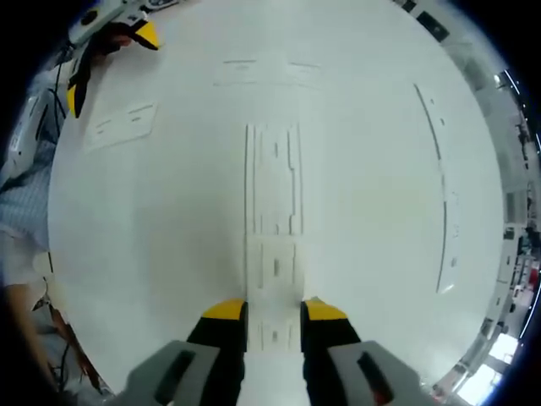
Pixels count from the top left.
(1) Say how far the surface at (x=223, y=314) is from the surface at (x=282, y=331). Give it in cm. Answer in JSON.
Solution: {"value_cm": 6.2}
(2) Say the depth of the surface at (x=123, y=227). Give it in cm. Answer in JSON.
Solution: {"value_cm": 11.5}
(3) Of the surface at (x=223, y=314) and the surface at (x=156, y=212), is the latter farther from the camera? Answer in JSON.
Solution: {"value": true}
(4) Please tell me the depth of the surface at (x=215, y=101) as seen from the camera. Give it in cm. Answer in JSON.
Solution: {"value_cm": 12.1}
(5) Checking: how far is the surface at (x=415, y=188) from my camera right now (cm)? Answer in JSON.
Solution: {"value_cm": 13.8}
